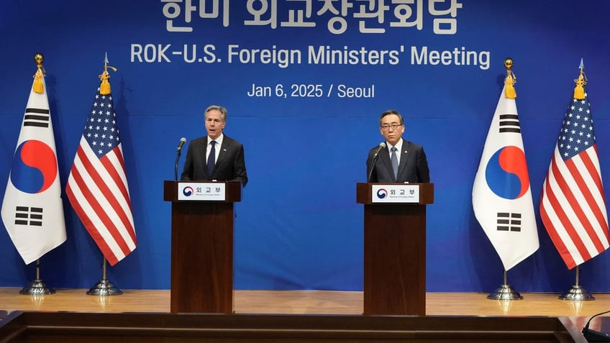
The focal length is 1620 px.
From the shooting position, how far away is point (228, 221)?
10437 mm

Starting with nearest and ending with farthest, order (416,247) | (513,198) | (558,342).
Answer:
(558,342), (416,247), (513,198)

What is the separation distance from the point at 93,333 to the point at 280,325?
30.9 inches

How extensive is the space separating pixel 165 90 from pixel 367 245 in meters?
4.15

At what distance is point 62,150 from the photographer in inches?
558

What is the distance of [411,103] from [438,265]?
144 centimetres

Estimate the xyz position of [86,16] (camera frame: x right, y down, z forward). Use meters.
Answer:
(-1.90, -1.35, 14.10)

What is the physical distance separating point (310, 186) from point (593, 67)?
8.72 ft

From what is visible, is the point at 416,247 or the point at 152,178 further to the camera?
the point at 152,178

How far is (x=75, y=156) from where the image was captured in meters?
13.6

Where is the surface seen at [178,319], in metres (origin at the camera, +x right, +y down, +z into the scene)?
(-0.55, 0.64, 6.99)

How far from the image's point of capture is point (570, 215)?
13289 mm

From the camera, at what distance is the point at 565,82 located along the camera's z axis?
45.8ft

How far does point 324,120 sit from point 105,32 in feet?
6.75

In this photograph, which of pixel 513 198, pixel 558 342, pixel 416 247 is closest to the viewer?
pixel 558 342

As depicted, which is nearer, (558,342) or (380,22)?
(558,342)

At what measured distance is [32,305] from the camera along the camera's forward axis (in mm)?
12227

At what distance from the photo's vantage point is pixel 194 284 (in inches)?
410

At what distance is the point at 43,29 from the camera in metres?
14.1

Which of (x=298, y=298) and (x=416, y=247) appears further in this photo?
(x=298, y=298)

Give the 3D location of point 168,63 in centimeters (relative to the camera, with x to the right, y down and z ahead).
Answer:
(-119, -94, 1407)

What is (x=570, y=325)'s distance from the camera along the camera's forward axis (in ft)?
19.8

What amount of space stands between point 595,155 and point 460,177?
1313 mm
